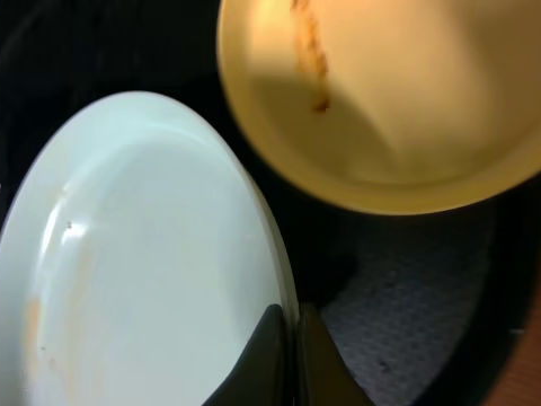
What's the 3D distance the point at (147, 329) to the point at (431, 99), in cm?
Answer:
About 16.9 cm.
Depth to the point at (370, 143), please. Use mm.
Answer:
About 189 mm.
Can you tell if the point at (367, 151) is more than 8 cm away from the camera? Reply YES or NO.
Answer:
YES.
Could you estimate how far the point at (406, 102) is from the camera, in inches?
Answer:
About 7.3 in.
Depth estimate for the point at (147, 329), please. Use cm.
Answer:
About 14.8 cm.
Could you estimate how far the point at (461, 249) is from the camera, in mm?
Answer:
About 184 mm.
